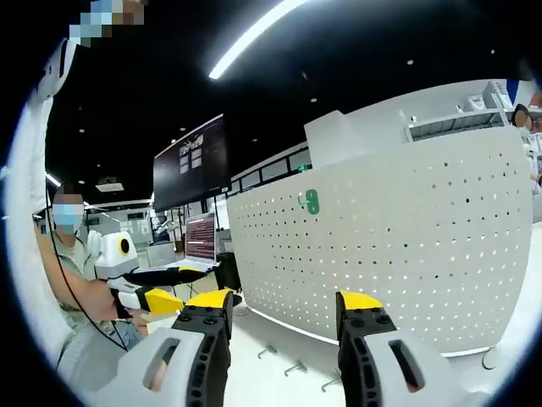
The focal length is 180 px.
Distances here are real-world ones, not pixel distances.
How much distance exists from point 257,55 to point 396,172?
86.70 inches

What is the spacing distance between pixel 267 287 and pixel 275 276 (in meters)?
0.058

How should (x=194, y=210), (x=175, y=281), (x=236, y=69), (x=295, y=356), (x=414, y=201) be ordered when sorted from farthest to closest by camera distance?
1. (x=194, y=210)
2. (x=236, y=69)
3. (x=295, y=356)
4. (x=175, y=281)
5. (x=414, y=201)

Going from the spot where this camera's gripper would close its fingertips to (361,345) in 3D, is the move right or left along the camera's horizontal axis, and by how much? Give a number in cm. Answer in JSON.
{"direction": "right", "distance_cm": 1.8}

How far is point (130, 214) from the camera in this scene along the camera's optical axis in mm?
4133

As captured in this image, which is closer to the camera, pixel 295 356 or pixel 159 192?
pixel 295 356

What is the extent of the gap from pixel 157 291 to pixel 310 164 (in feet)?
12.904

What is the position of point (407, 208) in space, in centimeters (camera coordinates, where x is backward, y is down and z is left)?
(-20.5, -0.1, -17.5)

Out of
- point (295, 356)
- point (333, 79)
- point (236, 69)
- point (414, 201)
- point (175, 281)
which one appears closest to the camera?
point (414, 201)

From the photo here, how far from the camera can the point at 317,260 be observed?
32.3 centimetres

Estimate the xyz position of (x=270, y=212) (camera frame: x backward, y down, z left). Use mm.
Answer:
(-401, 9, 24)

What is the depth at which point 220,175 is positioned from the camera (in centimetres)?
67.2

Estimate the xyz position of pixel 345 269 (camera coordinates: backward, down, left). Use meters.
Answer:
(-0.281, 0.104, -0.111)

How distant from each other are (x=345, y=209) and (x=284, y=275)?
208 mm

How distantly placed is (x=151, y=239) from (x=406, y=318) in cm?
582.3

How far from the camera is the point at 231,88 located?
199.8 centimetres

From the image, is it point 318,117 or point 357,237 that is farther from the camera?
point 318,117

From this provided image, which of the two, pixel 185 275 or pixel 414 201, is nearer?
pixel 414 201

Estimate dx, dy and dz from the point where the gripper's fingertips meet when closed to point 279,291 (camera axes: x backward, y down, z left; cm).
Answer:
(-28.1, 14.8, 1.7)

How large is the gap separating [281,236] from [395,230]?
0.234 meters

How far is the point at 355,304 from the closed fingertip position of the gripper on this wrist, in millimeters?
55

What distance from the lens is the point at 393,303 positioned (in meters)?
0.219

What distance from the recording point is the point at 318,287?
12.75 inches

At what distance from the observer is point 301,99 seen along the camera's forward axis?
242.3cm

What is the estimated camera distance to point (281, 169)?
4.441 metres

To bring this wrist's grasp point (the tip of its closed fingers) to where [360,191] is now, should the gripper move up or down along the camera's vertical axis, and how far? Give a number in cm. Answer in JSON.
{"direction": "up", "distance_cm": 8.2}

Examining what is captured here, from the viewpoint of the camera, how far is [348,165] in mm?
263
